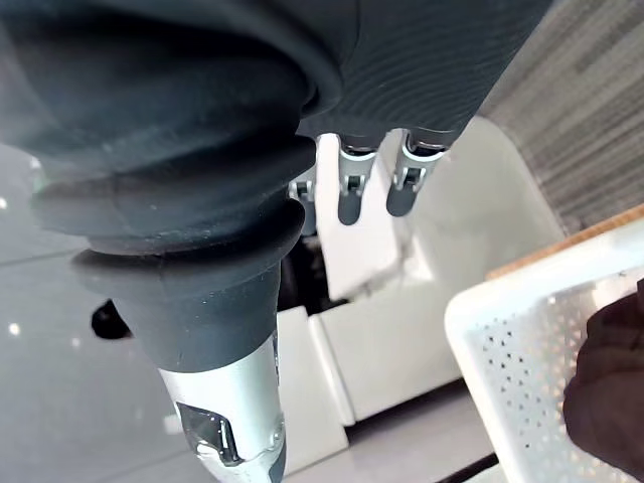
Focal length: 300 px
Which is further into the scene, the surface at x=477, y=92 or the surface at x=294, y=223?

surface at x=477, y=92

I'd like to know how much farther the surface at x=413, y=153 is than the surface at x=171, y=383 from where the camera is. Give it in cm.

7.0

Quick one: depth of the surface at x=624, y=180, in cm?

52.4

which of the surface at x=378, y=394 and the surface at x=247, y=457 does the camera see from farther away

surface at x=378, y=394

